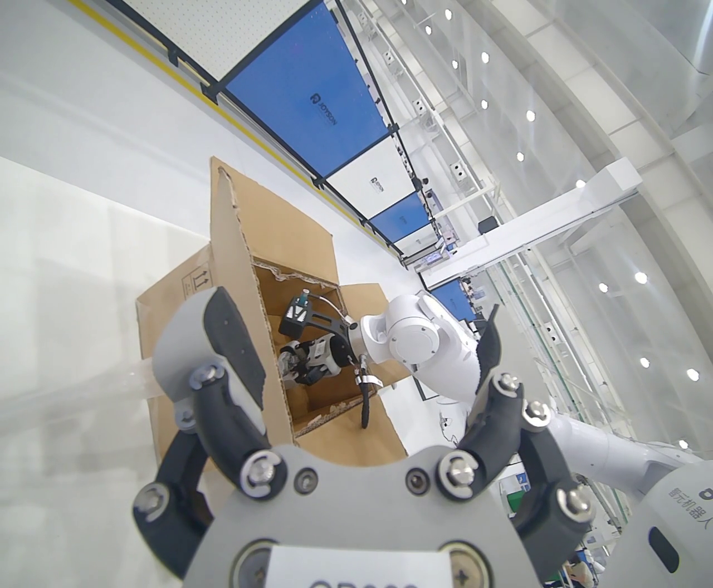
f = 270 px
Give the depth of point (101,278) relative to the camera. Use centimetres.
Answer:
Around 32.8 centimetres.
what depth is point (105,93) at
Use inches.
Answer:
Point (105,93) sits about 42.8 inches away.
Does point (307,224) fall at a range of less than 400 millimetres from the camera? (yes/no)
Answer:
no
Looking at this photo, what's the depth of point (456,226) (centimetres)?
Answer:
Depth: 601.3 centimetres.
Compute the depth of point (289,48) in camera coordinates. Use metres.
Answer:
Approximately 1.730 metres.
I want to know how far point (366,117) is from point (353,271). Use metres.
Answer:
Somewhere around 1.485 metres.
